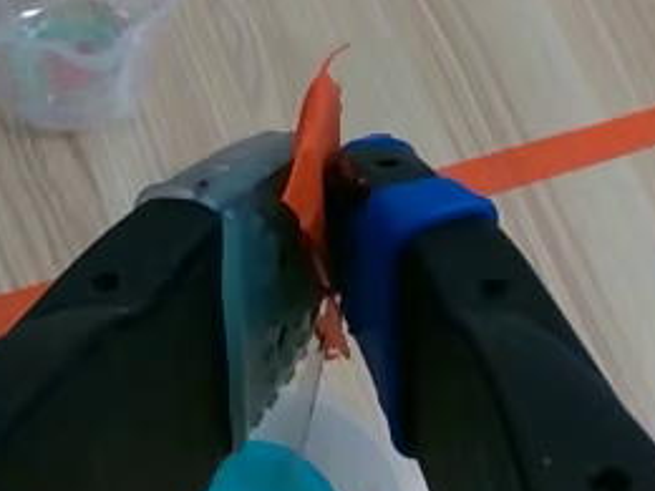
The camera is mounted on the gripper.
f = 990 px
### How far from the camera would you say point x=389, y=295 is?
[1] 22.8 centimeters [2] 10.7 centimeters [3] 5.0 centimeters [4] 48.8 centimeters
[2]

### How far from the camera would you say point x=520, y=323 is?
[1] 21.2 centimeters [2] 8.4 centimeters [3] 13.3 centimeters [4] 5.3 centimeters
[2]

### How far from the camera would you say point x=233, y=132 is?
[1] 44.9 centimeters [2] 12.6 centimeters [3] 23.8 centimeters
[1]

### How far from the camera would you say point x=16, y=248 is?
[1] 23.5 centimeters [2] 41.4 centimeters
[2]

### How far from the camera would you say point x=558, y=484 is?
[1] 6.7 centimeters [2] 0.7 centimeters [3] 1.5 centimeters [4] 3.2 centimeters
[1]

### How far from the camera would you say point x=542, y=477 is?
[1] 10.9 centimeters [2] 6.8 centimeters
[2]

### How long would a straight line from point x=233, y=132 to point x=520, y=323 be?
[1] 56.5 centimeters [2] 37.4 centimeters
[2]

